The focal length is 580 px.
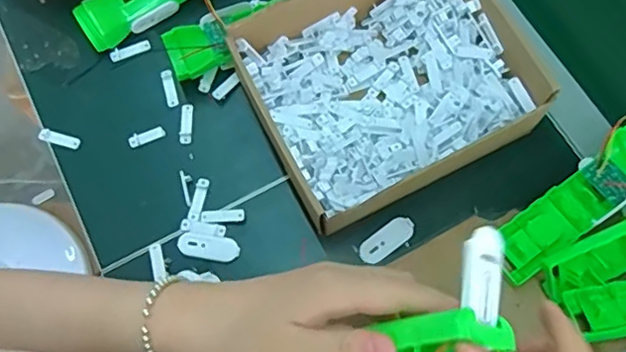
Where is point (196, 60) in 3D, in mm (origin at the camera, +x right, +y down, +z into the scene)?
(-101, -100, 503)

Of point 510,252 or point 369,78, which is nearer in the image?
point 510,252

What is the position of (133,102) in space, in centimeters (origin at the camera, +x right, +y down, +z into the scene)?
(-16.1, -6.6, 51.9)

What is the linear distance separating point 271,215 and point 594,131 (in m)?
0.282

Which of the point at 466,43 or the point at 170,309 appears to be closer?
the point at 170,309

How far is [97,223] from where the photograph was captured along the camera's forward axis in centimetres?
48.4

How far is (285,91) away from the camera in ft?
1.617

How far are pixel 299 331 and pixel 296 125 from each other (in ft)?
0.711

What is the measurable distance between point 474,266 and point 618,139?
0.876 ft

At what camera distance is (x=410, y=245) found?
47.2cm

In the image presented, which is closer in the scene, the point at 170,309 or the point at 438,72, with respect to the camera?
the point at 170,309

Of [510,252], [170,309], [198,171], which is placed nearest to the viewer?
[170,309]

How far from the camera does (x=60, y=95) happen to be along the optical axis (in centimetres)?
52.7

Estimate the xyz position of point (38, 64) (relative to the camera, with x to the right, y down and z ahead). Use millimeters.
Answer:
(-254, -103, 537)

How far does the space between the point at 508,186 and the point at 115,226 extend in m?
0.329

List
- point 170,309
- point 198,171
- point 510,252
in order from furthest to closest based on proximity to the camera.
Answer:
point 198,171 > point 510,252 > point 170,309

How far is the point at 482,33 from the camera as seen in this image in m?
0.486

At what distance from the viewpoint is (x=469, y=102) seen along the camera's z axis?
47.9 cm

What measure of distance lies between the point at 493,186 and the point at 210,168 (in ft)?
0.787

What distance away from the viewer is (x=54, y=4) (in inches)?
21.42

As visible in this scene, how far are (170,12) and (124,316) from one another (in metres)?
0.302

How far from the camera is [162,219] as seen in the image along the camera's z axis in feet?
1.587

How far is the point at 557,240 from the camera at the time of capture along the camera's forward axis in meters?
0.450
